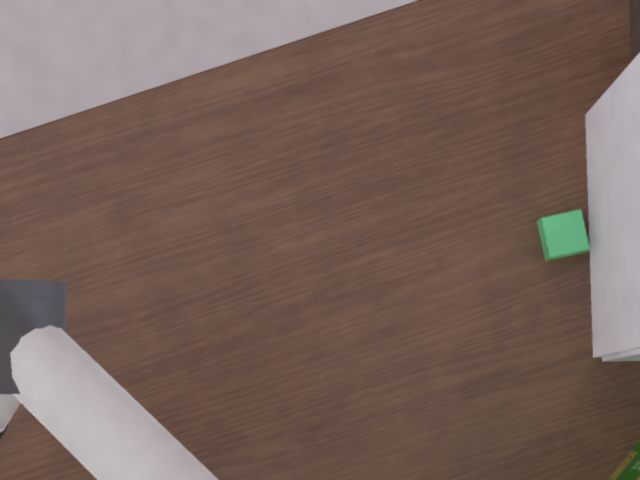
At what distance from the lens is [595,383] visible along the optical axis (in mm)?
1763

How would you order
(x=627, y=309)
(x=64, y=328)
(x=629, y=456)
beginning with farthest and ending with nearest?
1. (x=629, y=456)
2. (x=627, y=309)
3. (x=64, y=328)

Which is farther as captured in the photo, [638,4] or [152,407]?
[152,407]

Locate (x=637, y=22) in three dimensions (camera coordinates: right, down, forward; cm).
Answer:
(24.8, -17.0, 164.8)

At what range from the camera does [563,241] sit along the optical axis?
5.707ft

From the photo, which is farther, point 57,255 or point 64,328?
point 57,255

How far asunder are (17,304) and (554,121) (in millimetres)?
580

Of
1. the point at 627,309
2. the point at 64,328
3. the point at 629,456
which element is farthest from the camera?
the point at 629,456

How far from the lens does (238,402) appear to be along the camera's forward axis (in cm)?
176.2

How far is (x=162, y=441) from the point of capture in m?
1.329

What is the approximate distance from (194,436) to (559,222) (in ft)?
1.151

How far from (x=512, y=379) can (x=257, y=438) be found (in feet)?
0.716

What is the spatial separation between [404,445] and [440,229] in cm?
18.3

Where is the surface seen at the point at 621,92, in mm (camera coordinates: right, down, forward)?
(224, -110, 1573)

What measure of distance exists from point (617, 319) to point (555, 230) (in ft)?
0.473

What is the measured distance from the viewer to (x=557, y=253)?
5.704 feet

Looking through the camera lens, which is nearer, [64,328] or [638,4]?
[64,328]

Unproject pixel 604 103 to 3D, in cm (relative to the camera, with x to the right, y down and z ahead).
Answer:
(22.4, -10.8, 166.5)

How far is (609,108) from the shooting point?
1638 millimetres

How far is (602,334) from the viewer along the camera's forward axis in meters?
1.705

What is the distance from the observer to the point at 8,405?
1.422 m

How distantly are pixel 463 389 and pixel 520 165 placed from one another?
19.4 centimetres

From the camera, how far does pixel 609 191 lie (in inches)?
64.86
